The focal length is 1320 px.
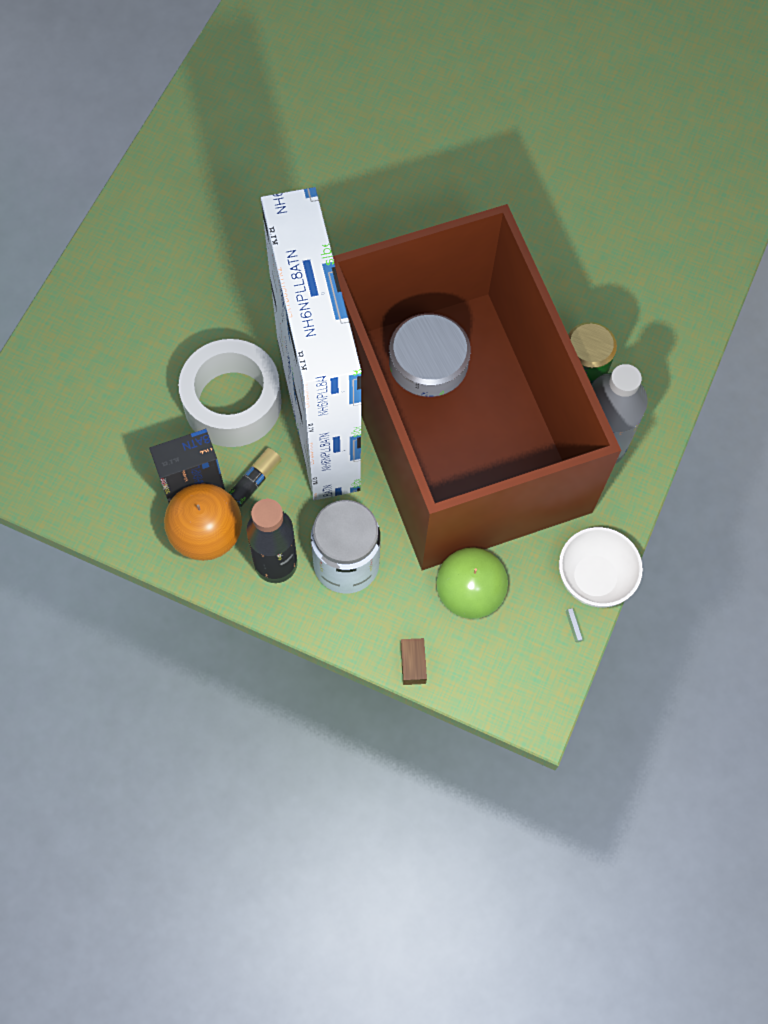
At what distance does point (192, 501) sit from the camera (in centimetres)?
136.6

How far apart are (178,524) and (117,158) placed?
148.6cm

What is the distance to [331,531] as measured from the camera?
1323 millimetres

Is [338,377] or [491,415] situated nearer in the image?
[338,377]

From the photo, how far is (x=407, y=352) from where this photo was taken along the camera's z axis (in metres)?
1.379

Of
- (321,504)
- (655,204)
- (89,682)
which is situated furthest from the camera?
(89,682)

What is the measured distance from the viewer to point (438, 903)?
2.124 m

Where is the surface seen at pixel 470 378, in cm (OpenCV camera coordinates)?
(9.8, -15.2, 150.2)

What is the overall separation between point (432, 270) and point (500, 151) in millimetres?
263

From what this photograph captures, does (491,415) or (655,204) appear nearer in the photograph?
(491,415)

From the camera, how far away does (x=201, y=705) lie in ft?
7.325

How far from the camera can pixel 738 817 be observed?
218.2 centimetres

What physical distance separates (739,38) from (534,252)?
16.62 inches

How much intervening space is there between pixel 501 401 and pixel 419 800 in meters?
0.918

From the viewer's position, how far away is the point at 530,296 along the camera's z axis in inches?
54.61

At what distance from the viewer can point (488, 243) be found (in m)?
1.434

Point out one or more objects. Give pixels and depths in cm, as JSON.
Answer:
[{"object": "box", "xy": [314, 342], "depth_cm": 119.5}]

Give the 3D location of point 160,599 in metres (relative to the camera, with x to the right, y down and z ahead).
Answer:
(-0.389, 0.152, 2.299)
